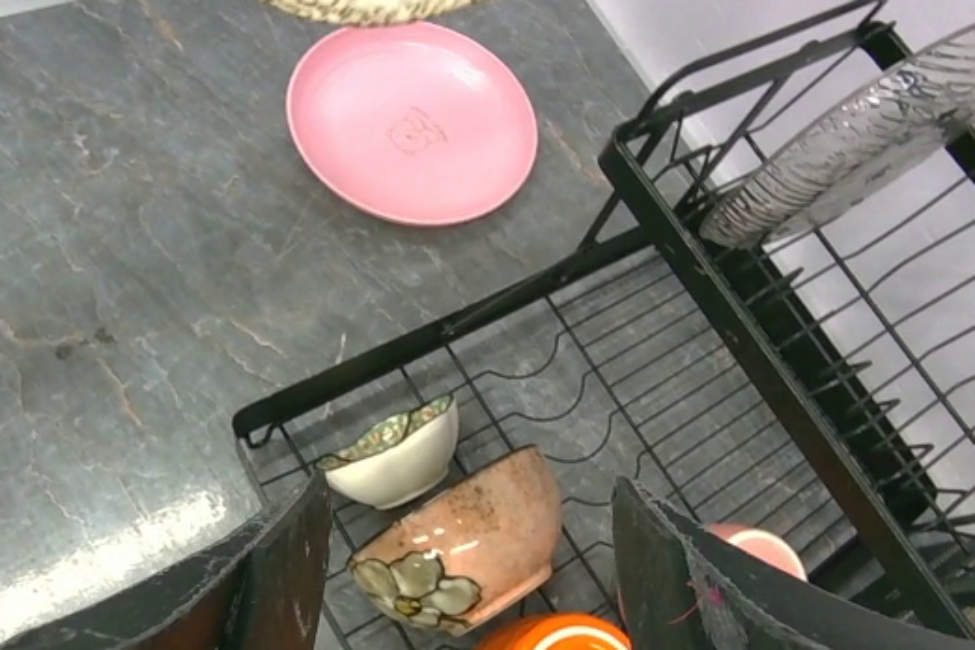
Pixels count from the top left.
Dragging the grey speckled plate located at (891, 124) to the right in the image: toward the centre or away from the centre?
away from the centre
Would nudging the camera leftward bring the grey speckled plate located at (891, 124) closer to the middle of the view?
no
